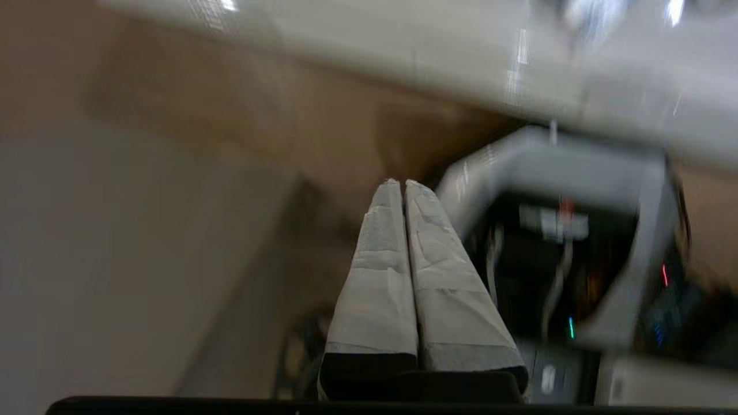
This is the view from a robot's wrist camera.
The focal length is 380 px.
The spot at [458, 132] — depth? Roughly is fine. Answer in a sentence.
Seen from the camera, the spot at [458, 132] lies at a depth of 865 mm.
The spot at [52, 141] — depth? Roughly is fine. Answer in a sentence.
Seen from the camera, the spot at [52, 141] lies at a depth of 927 mm.
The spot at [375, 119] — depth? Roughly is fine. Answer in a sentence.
Seen from the camera, the spot at [375, 119] lies at a depth of 864 mm.
